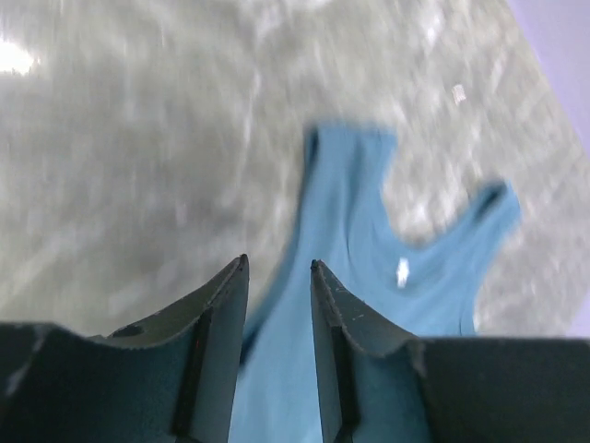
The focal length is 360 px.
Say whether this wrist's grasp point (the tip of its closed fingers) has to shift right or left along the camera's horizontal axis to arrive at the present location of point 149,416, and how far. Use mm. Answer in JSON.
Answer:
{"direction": "left", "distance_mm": 18}

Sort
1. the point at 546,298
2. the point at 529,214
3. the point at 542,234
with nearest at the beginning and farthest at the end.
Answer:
the point at 529,214, the point at 542,234, the point at 546,298

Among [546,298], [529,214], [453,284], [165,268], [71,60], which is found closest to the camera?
[71,60]

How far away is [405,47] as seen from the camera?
0.869 ft

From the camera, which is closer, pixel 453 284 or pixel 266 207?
pixel 266 207

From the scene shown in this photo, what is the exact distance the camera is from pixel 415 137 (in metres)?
0.299

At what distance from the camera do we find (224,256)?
0.234m

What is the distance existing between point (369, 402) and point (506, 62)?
386mm

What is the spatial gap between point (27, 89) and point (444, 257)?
0.363 meters

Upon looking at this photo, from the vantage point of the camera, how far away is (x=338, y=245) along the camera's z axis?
287mm

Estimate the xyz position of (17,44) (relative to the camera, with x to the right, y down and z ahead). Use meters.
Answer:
(-0.116, -0.075, 0.150)

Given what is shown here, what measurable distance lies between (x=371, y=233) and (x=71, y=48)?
0.234 m

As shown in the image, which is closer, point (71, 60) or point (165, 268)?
point (71, 60)

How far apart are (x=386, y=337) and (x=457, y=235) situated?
34.1 cm

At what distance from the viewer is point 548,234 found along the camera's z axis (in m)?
0.507

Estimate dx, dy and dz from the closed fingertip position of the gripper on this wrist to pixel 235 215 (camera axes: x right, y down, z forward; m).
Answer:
(-0.031, -0.023, 0.080)

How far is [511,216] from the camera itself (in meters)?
0.429

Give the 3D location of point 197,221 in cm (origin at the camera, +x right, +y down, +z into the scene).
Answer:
(-5.8, -0.2, 21.7)

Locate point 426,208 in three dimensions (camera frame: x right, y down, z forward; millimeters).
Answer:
(123, -15, 334)

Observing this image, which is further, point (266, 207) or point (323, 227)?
point (323, 227)

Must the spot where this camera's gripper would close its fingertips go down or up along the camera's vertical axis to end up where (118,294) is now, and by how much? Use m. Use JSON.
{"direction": "down", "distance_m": 0.023}

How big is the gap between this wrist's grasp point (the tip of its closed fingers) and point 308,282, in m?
0.135

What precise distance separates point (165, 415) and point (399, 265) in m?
0.299

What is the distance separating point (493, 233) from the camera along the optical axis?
1.374 feet

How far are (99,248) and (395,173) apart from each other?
224 mm

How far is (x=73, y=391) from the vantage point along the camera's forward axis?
0.129ft

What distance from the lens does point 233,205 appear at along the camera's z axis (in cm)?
22.7
